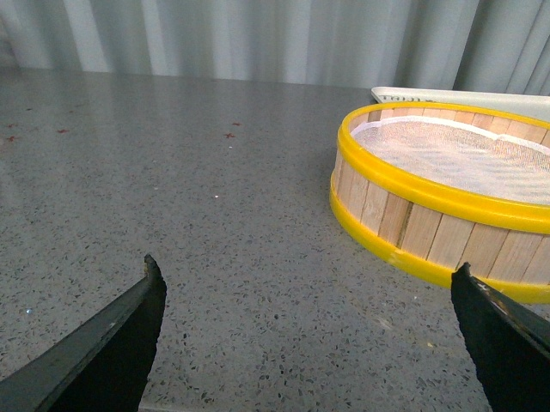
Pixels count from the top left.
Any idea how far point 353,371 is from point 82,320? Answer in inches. Around 5.9in
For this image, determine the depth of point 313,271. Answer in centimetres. Around 23.1cm
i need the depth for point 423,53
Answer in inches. Around 27.2in
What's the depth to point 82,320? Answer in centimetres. Around 18.9cm
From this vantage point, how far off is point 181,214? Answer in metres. Around 0.283m
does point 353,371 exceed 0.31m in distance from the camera No
